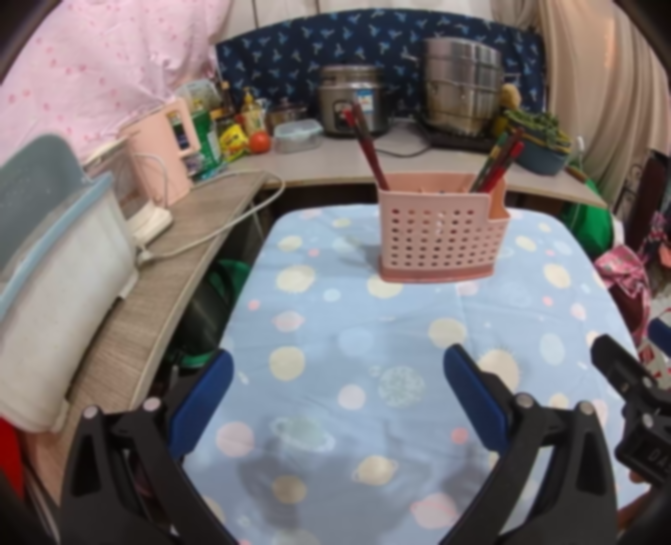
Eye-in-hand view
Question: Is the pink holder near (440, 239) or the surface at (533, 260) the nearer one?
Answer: The pink holder near (440, 239).

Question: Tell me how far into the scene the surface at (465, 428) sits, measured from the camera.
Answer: 0.211m.

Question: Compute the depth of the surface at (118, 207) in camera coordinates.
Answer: 0.281m.

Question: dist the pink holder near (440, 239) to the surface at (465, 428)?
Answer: 0.229m.

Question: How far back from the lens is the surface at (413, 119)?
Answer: 0.917m.

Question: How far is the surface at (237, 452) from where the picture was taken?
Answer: 0.217m.

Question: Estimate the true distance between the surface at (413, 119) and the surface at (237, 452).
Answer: 1.176m.

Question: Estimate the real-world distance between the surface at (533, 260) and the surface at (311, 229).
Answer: 0.425m.

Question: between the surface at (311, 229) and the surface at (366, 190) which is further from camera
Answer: The surface at (366, 190).

